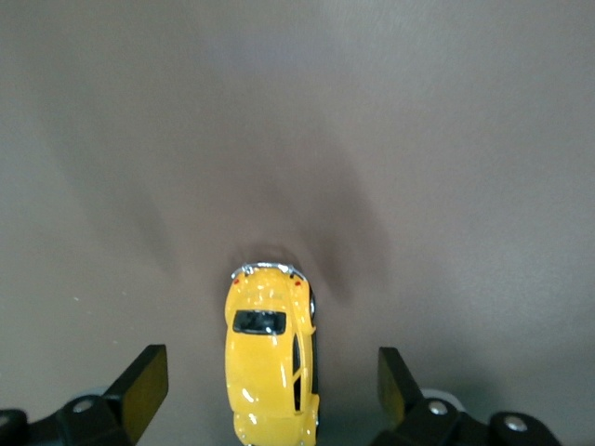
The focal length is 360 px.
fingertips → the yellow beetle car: 1.2 cm.
